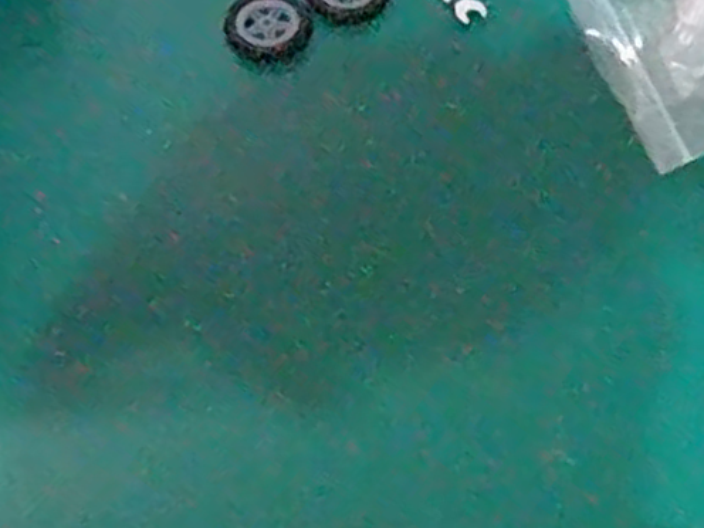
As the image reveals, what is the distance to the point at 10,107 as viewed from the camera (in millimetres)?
504

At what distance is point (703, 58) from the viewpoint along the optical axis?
393 millimetres

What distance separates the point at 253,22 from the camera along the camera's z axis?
1.443ft

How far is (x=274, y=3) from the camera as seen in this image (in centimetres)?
44.3

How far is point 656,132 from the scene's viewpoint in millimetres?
393

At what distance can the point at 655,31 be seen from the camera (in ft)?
1.382

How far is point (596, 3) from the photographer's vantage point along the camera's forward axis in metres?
0.428

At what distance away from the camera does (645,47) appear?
41.9 centimetres
